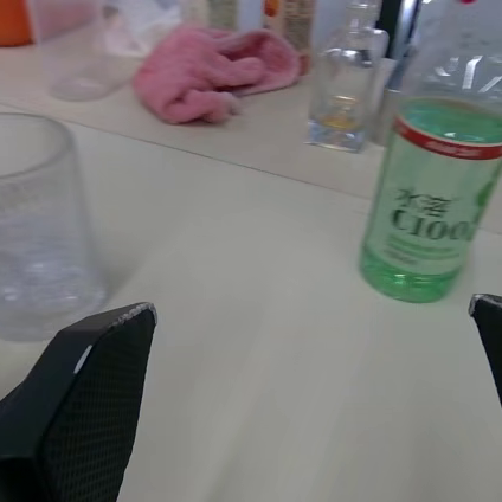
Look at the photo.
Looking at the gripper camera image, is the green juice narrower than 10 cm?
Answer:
yes
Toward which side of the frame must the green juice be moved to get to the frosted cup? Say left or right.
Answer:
left
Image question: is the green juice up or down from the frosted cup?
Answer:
up
